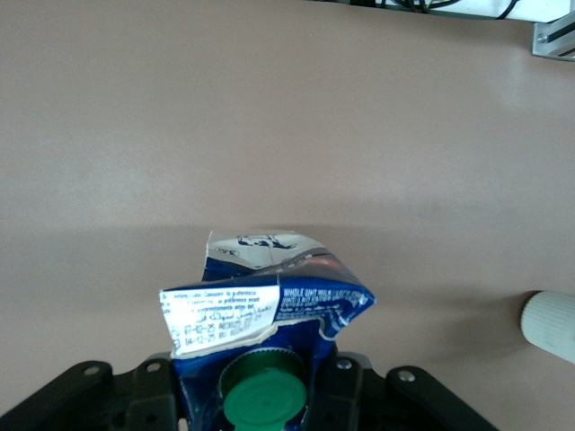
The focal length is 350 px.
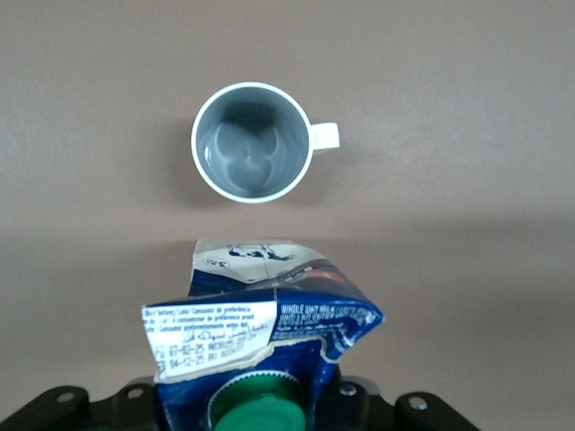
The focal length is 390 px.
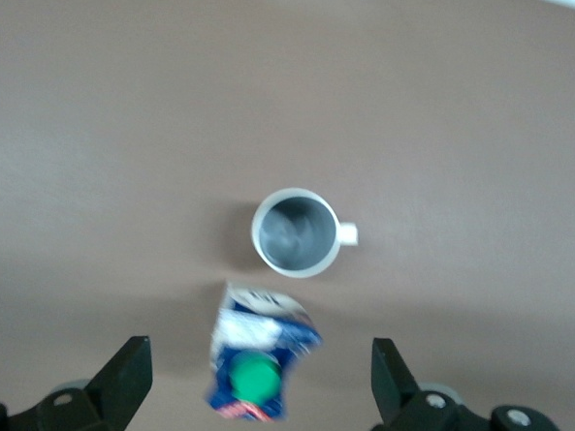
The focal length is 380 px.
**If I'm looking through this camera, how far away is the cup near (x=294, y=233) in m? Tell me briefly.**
It's 0.447 metres away.

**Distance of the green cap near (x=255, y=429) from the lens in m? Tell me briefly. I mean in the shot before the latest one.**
Estimated at 0.113 metres.

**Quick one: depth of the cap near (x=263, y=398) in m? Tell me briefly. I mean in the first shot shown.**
Close to 0.114 metres.

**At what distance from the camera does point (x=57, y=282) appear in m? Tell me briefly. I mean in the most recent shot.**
Approximately 0.406 metres.

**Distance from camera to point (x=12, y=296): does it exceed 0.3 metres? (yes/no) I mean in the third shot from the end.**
yes

